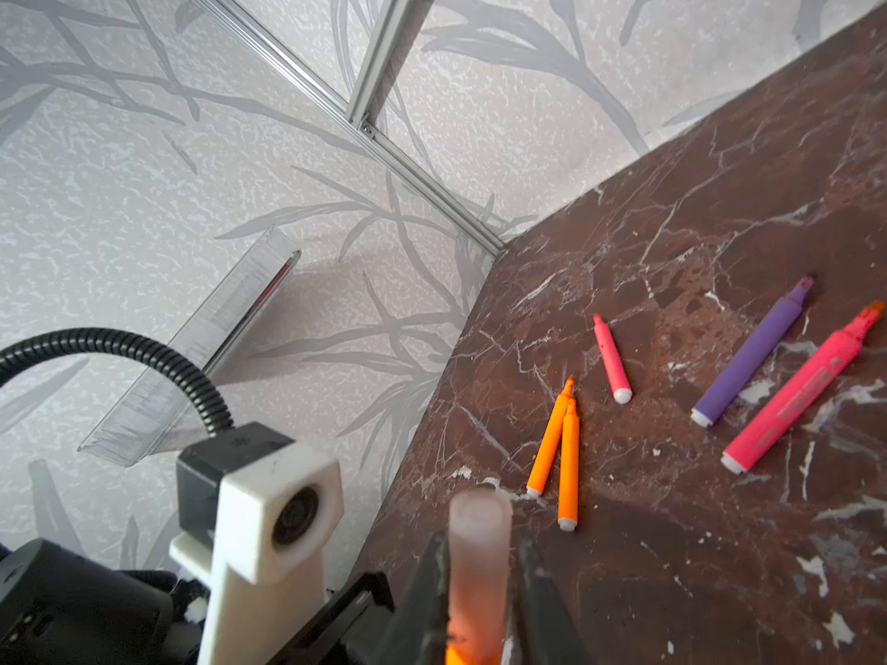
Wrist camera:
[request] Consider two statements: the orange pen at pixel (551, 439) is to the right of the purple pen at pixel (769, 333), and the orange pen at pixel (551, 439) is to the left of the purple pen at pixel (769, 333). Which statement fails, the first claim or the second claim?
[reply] the first claim
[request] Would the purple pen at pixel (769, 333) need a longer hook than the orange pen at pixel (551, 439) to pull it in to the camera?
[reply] no
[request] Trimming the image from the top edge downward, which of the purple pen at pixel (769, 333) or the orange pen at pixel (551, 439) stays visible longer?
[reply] the orange pen
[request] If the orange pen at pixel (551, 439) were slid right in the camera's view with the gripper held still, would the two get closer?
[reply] no
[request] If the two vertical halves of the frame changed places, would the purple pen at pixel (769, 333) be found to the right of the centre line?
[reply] no
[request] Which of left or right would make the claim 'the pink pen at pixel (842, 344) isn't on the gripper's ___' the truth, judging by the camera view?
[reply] left
